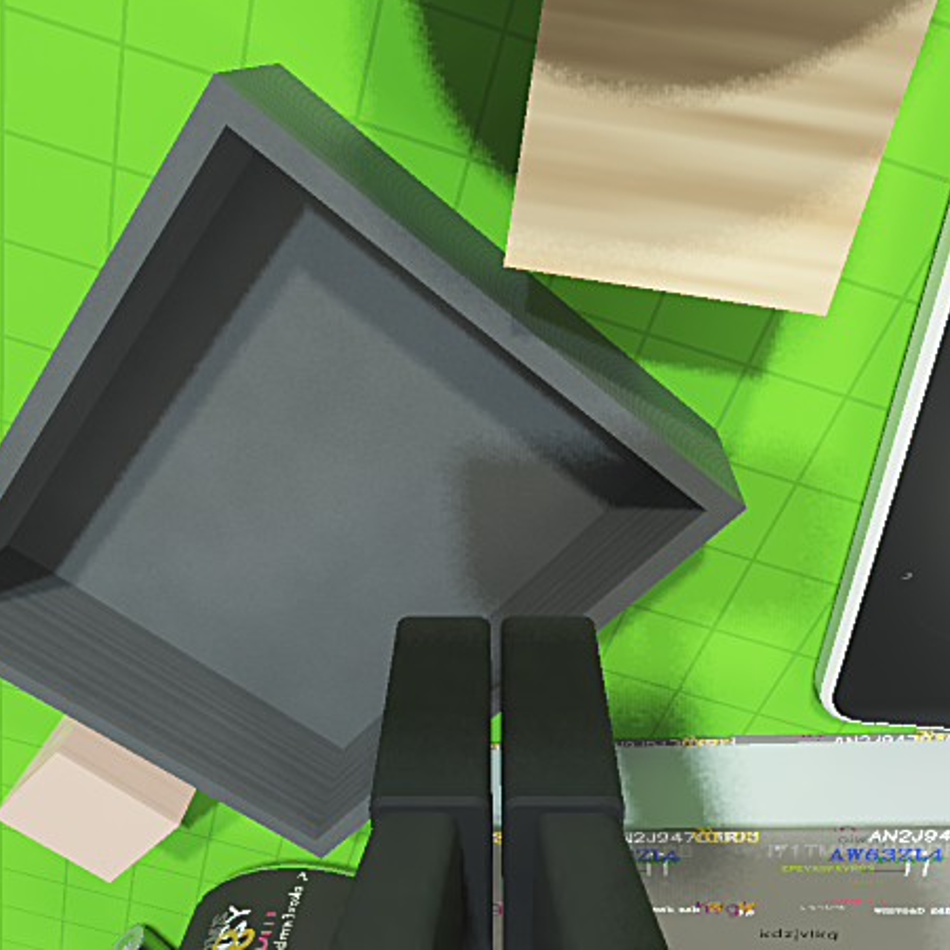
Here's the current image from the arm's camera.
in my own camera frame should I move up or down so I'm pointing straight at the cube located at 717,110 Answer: up
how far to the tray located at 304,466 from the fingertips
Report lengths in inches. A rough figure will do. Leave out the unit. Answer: 4
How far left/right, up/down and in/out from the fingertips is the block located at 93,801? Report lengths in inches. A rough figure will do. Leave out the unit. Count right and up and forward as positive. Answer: (-4, -3, 2)
